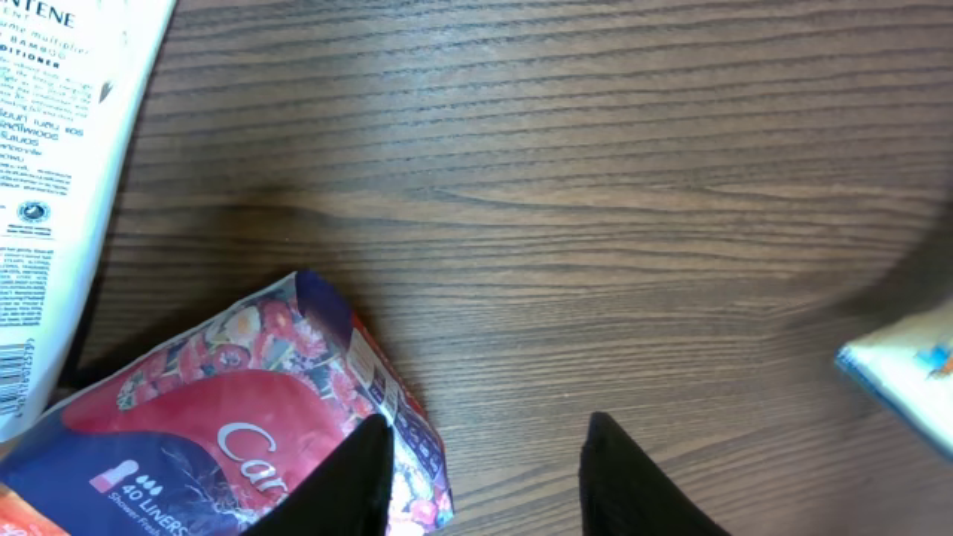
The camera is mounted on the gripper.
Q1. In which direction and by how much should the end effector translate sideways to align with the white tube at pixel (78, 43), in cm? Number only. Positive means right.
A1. -12.4

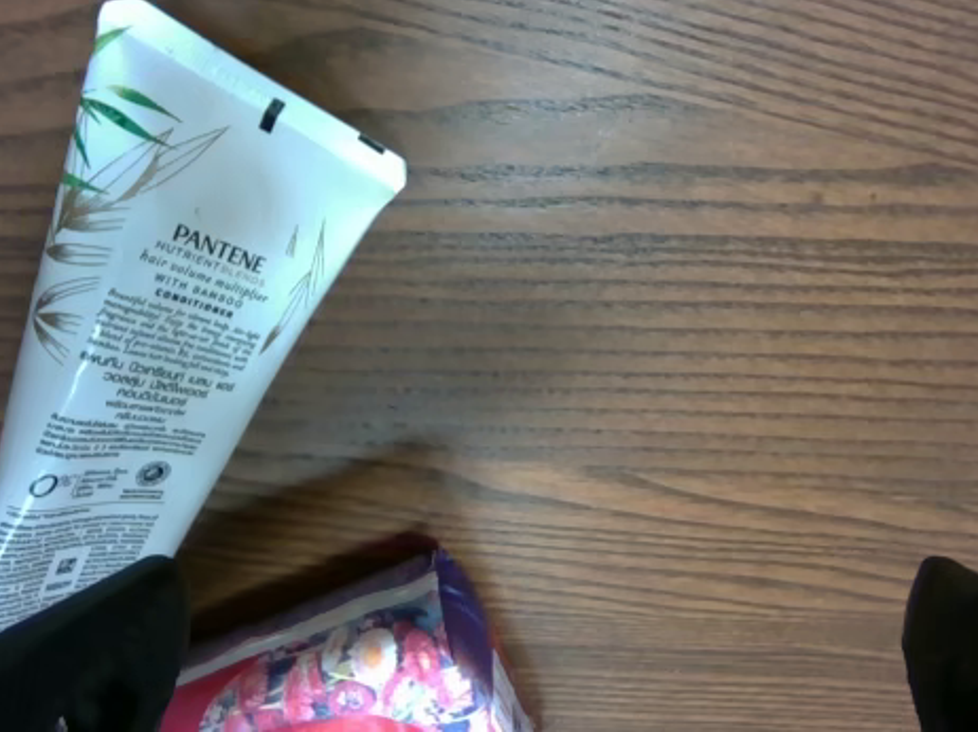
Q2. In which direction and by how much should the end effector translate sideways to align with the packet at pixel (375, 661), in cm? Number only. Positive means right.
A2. -4.1

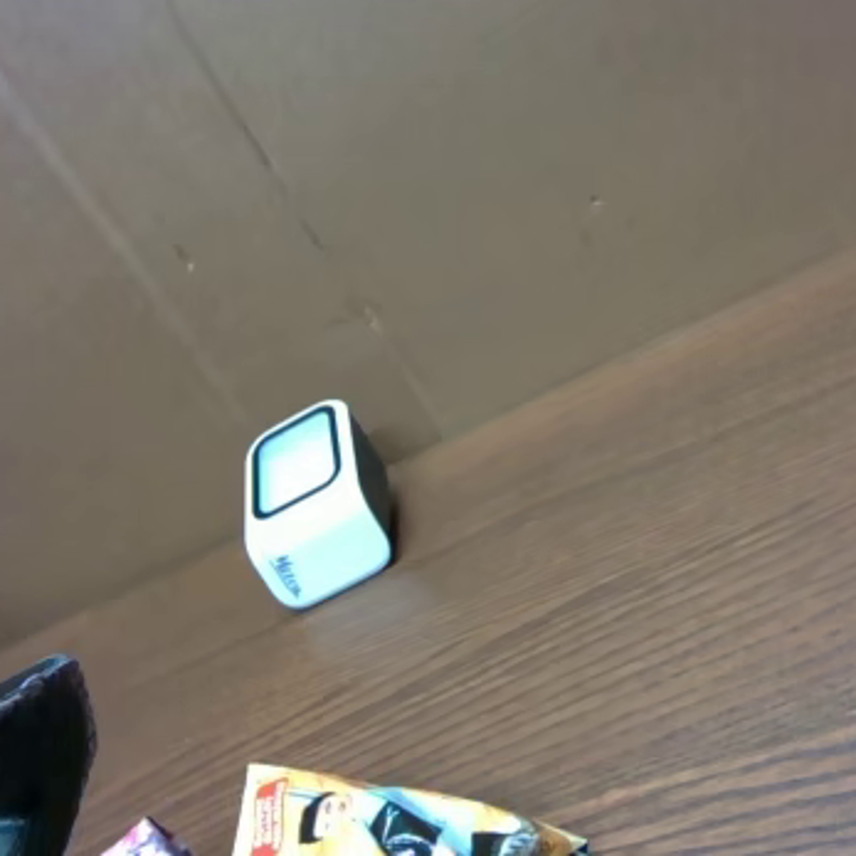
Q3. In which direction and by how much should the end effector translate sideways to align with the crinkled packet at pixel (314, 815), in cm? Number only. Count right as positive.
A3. -5.7

